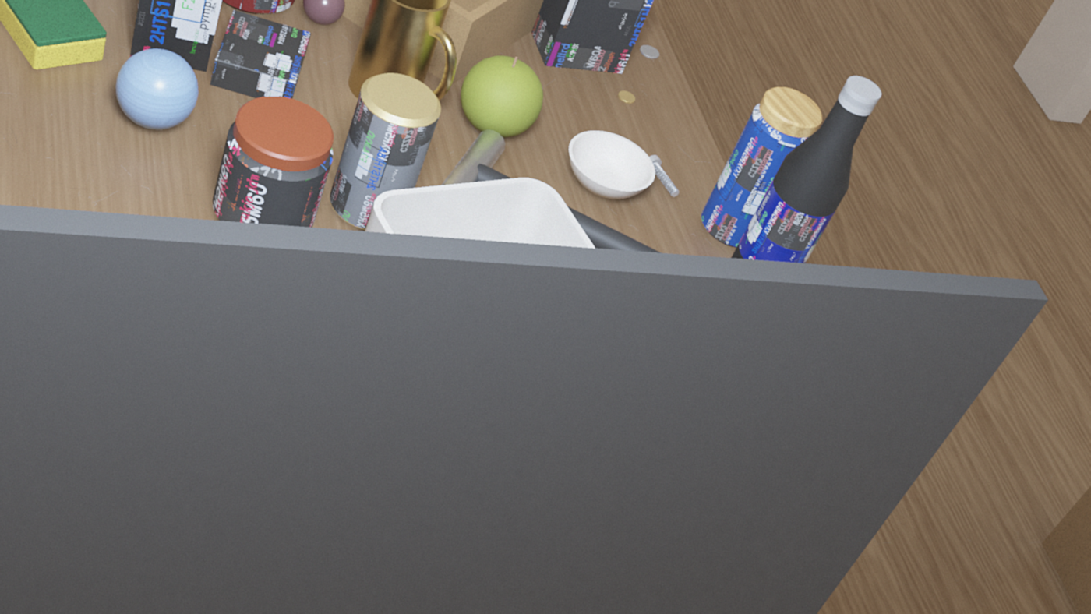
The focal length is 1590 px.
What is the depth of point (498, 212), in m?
1.335
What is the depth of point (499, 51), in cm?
157.8
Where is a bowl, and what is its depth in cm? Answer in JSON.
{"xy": [610, 164], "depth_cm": 149.7}
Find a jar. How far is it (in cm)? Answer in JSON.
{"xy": [274, 164], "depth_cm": 122.2}
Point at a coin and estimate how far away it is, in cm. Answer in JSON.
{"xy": [649, 51], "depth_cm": 166.8}
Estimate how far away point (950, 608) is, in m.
2.538
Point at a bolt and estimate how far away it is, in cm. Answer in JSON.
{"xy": [663, 175], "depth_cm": 150.3}
